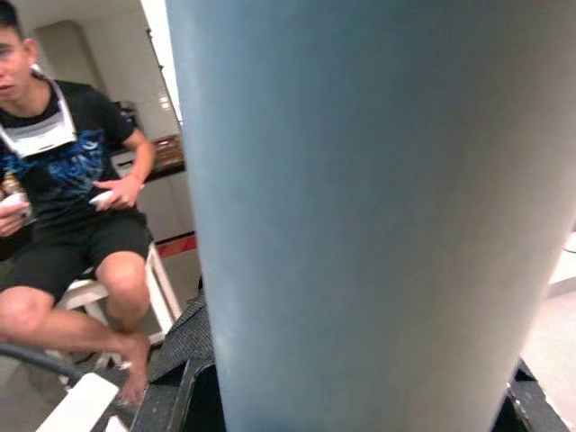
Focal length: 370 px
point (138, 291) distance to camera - 42.4 inches.
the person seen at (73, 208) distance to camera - 45.0 inches.
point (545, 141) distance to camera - 1.6 inches.
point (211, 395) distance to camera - 2.5 inches.
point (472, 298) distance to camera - 1.9 inches.
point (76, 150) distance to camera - 43.7 inches.
